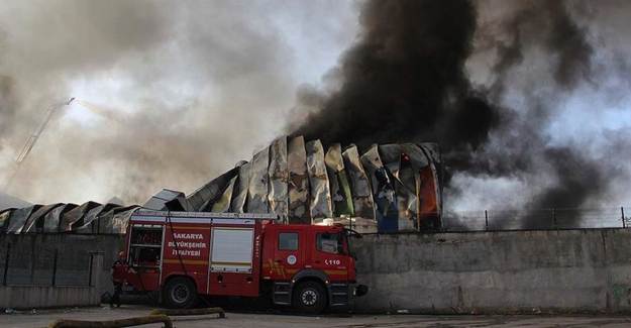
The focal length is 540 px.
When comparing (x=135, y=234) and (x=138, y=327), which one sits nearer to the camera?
(x=138, y=327)

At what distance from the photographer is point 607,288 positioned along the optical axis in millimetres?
16656

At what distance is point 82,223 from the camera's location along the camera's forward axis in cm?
2542

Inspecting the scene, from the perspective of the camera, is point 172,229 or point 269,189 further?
point 269,189

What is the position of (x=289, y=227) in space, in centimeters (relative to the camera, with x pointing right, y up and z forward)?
(-76, -185, 1573)

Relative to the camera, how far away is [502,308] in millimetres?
16938

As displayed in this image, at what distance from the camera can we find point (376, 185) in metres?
26.4

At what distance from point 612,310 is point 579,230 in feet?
8.36

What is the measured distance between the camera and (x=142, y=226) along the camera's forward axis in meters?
16.1

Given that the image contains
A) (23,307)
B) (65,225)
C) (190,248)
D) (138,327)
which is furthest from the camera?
(65,225)

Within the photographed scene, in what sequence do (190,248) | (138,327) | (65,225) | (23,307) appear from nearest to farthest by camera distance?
(138,327) < (23,307) < (190,248) < (65,225)

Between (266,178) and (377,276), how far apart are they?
10.7m

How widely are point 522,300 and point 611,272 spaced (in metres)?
2.82

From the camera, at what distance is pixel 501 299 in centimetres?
1700

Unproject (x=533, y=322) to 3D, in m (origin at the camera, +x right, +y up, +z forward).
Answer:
(5.37, -3.91, 13.31)

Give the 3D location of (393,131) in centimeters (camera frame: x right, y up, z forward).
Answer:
(456, 189, 3167)

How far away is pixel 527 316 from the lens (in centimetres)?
1586

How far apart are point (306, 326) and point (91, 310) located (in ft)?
22.0

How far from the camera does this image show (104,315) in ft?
41.8

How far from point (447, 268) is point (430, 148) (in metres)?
11.0

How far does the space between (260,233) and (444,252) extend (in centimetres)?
608

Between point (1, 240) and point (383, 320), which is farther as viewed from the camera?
point (1, 240)

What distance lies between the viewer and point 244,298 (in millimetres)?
16672
